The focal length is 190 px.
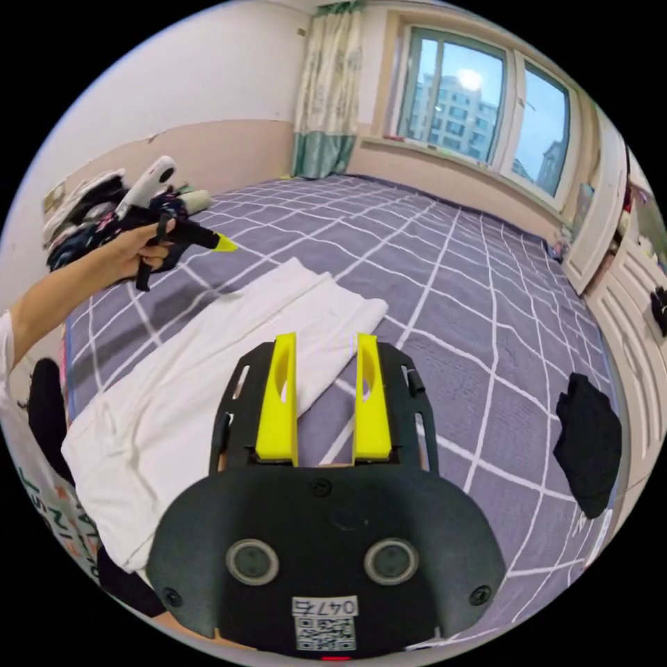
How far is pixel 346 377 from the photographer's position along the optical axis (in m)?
0.363

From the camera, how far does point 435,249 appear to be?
771 mm

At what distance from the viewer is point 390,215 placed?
987mm

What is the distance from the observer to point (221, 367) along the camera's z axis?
0.317 meters

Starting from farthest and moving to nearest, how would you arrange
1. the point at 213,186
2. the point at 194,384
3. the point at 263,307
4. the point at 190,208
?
the point at 213,186, the point at 190,208, the point at 263,307, the point at 194,384

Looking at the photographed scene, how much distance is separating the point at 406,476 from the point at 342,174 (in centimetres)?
262.3

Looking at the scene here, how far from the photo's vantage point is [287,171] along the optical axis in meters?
1.793

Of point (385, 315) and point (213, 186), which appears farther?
point (213, 186)

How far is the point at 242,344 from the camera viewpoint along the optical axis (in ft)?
1.152

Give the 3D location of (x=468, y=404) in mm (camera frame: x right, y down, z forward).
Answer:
(272, 139, 328)

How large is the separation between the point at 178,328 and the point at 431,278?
0.767m

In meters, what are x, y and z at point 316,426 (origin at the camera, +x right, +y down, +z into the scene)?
(-0.031, 0.150, 0.301)

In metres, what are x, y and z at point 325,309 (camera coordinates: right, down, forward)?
(-0.022, -0.061, 0.435)

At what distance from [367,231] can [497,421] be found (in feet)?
2.748

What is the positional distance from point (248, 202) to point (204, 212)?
303mm

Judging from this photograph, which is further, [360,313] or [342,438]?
[360,313]

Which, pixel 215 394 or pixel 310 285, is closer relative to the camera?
pixel 215 394

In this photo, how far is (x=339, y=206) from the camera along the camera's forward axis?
1007mm

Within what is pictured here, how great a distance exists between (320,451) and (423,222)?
49.62 inches

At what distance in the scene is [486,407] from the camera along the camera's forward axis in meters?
0.323

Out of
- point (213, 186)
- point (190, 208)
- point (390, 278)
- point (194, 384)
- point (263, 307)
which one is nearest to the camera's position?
point (194, 384)

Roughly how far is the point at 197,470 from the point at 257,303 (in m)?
0.355

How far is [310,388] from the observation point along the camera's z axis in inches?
12.80
